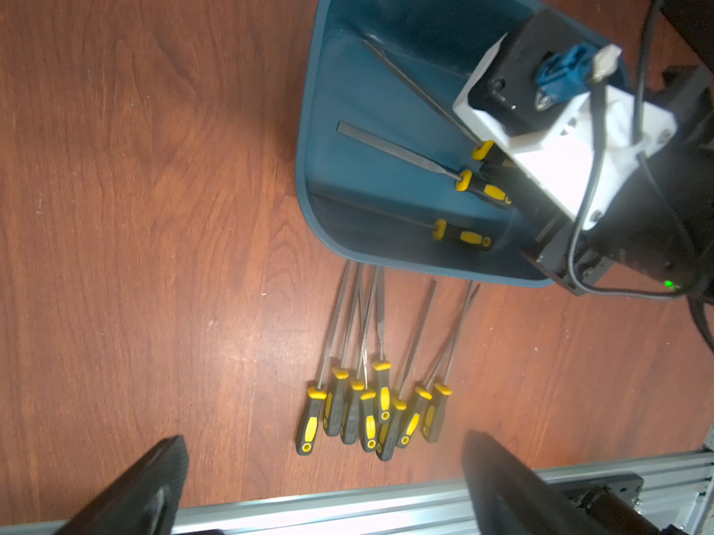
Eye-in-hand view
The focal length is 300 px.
Input: From where this photo was taken, how far away is pixel 569,392? Use centimetres. Answer in a sentence.
Output: The camera is 41.4cm from pixel 569,392.
Input: depth from camera for pixel 309,218
Use centimetres. Tell me briefly.
Output: Approximately 18.0cm.
Input: closest to cam between pixel 102,48 and pixel 453,54? Tell me briefly.
Output: Pixel 102,48.
